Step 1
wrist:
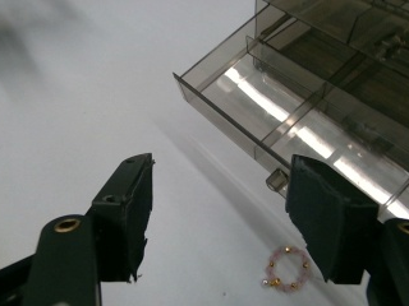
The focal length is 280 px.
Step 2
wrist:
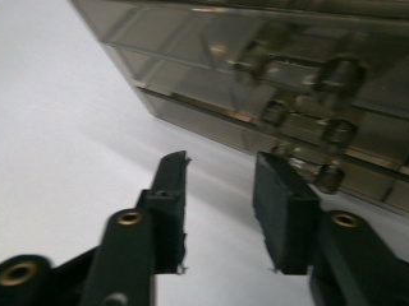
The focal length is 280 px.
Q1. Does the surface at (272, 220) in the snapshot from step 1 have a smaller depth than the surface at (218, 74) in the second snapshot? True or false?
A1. false

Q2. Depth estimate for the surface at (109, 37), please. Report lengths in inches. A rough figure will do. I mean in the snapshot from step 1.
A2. 13

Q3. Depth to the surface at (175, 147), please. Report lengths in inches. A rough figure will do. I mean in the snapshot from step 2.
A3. 7

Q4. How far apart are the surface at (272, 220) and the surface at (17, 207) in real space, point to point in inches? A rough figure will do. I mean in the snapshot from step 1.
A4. 8

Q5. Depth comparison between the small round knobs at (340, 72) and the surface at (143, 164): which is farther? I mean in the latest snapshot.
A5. surface at (143, 164)

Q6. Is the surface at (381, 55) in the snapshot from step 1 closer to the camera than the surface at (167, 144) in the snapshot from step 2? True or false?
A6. true

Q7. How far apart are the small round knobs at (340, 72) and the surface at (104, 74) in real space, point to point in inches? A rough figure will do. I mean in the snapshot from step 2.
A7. 9

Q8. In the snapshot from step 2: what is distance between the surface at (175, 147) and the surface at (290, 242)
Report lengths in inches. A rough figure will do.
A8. 5

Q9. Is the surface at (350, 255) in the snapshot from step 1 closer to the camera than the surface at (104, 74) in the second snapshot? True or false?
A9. true

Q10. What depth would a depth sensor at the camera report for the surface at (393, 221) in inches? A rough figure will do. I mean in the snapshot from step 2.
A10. 5

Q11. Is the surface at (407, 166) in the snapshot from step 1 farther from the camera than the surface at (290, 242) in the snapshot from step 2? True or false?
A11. true

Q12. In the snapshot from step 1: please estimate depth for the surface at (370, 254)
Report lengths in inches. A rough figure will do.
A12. 3

